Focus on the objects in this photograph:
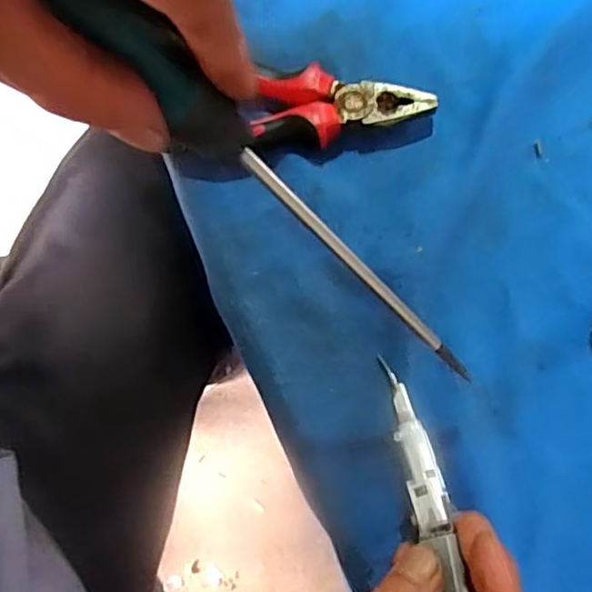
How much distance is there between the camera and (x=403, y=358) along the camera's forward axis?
310mm

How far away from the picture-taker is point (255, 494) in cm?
91.5

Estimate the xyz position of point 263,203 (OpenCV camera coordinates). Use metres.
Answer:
(-0.017, -0.051, 0.338)

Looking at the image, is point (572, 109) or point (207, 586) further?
point (207, 586)

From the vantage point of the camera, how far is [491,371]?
308 mm

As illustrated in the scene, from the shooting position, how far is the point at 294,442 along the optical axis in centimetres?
31.0

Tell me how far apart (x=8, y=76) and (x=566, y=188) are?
283mm

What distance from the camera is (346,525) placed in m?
0.296

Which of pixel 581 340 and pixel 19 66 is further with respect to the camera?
pixel 581 340

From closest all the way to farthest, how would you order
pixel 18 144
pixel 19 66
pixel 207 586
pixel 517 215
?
pixel 19 66
pixel 517 215
pixel 207 586
pixel 18 144

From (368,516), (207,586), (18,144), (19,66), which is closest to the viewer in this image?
(19,66)

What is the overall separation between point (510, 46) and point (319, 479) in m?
0.267

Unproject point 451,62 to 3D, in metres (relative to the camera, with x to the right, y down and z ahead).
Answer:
(0.091, -0.137, 0.348)

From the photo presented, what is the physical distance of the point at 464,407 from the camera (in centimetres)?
30.4

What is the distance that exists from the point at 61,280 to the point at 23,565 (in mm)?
152

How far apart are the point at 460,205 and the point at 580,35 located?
5.20 inches

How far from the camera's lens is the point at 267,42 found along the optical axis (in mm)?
359

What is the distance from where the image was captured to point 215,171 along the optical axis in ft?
1.114

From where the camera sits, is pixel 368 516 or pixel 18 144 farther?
pixel 18 144

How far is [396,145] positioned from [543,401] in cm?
15.9

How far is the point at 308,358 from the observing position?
317 millimetres

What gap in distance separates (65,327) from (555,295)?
0.275m

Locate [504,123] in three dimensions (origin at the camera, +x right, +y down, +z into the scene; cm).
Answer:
(11.9, -9.9, 33.8)
